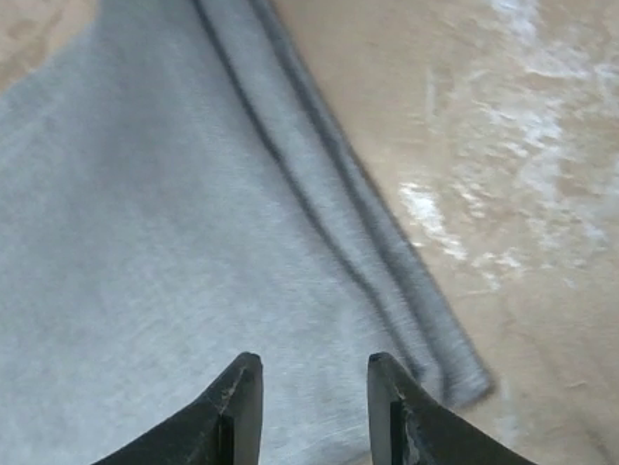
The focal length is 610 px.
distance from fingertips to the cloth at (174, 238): 14 cm.
